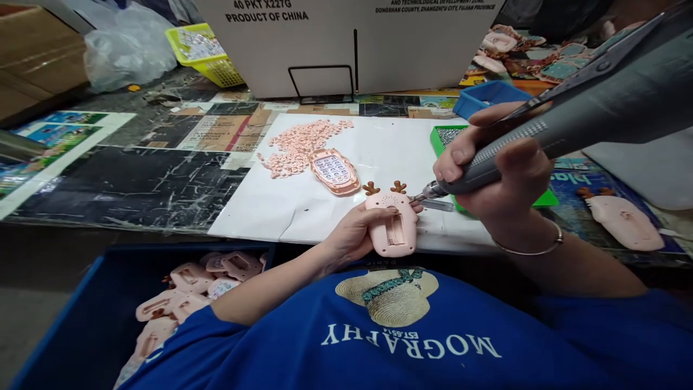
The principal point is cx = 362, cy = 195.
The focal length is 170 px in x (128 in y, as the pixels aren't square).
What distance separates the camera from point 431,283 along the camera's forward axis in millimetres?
207

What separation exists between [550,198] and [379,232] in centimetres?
28.9

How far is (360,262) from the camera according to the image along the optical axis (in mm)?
289

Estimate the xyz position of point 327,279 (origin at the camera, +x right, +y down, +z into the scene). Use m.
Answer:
(-0.044, 0.142, 0.217)

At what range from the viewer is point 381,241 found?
0.222 m

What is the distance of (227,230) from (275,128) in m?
0.316

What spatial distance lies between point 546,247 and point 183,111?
0.808 m

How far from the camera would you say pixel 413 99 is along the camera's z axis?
0.472 meters

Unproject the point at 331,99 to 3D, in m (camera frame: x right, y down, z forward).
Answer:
(-0.084, -0.348, 0.474)

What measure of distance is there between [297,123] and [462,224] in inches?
17.99

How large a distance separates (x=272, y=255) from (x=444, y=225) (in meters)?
0.397

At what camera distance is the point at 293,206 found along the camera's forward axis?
0.306 metres

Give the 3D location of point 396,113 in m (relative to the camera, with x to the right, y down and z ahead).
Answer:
(0.090, -0.280, 0.444)

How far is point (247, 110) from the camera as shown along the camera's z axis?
1.502 ft

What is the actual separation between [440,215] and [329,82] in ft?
1.670

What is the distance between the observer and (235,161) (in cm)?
36.5

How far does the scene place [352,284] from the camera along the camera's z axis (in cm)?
20.3

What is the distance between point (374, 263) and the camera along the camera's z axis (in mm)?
288
